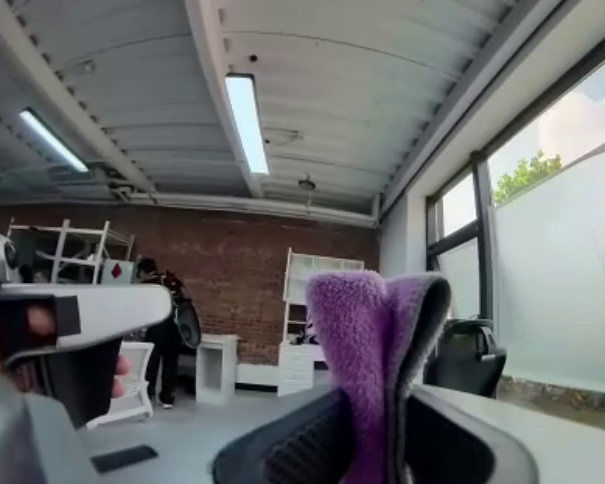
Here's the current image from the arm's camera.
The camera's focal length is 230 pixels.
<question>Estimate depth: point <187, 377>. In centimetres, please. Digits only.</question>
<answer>278.8</answer>
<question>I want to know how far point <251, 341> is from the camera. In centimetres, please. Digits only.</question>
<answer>306.7</answer>
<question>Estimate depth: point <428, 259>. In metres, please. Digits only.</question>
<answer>2.293</answer>
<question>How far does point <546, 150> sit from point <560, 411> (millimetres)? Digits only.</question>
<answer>1599</answer>
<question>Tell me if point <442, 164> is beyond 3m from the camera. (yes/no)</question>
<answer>No.</answer>
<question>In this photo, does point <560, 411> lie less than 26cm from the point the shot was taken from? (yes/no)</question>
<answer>No.</answer>
